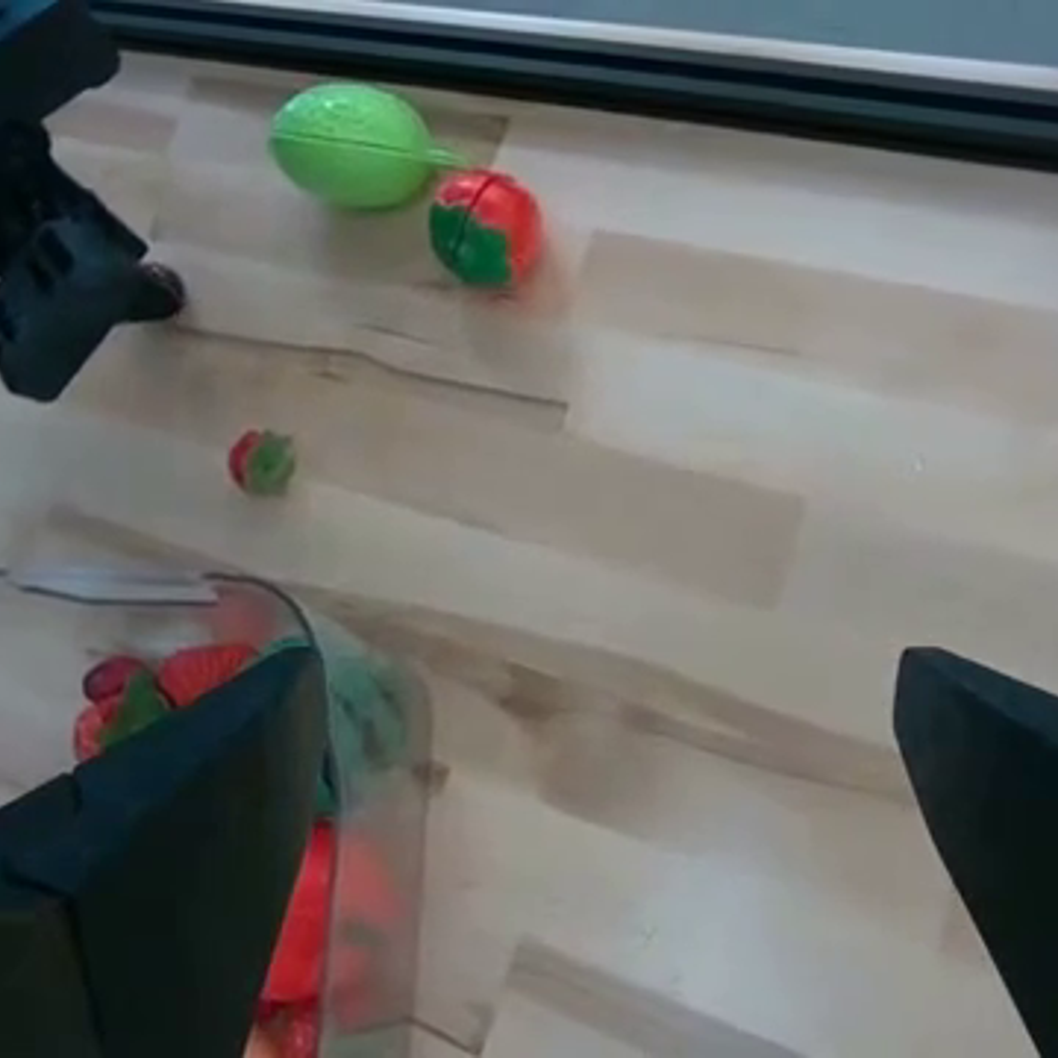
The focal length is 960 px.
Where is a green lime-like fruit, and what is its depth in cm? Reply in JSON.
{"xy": [354, 148], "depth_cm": 38.3}
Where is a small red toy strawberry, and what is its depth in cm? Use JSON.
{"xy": [263, 459], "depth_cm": 38.6}
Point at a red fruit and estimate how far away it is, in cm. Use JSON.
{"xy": [104, 680], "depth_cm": 37.9}
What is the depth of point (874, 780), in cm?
31.6
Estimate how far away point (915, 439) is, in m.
0.34
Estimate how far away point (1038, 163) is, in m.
0.34
